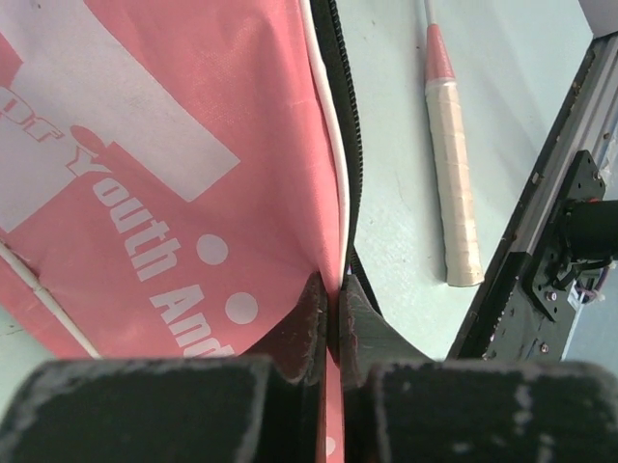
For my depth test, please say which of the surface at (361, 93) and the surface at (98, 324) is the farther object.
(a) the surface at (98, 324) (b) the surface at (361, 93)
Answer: b
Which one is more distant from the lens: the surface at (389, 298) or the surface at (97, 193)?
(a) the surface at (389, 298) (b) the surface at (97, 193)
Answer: a
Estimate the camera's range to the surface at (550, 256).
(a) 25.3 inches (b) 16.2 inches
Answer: b
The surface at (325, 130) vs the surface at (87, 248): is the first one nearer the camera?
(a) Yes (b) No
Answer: a
